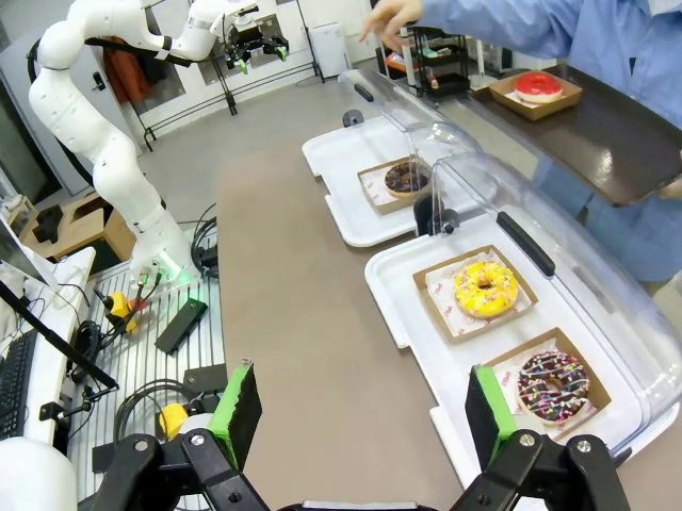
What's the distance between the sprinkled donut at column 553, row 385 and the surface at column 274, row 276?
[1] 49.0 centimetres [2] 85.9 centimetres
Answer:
1
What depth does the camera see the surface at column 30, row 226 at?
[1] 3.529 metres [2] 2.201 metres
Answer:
2
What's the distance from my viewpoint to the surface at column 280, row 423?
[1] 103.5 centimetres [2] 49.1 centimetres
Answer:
2
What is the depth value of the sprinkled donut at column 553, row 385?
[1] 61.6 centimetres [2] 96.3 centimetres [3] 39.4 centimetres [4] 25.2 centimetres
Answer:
3
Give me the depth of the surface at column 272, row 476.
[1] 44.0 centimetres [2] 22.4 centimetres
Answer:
1
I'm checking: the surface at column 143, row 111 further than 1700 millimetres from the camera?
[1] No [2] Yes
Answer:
2
